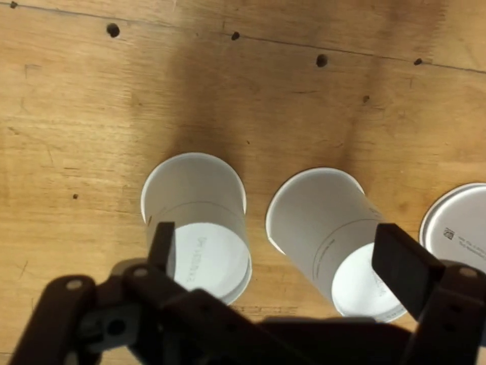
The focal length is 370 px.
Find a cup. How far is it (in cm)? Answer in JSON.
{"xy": [322, 218], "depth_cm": 25.8}
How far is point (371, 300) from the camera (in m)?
0.233
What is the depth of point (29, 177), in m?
0.300
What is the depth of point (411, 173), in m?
0.322
